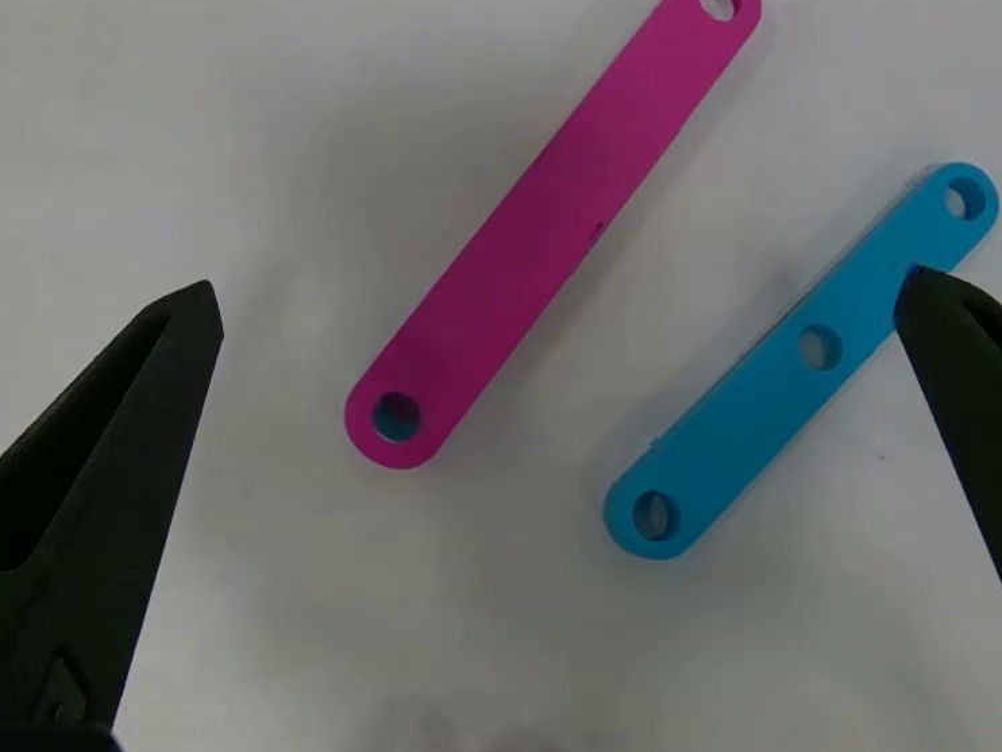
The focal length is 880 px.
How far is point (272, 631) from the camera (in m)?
0.165
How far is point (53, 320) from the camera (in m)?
0.167
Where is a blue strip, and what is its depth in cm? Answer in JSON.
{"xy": [679, 486], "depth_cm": 17.4}
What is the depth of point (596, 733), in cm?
17.1
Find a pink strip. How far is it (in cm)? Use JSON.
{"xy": [451, 344], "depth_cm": 16.7}
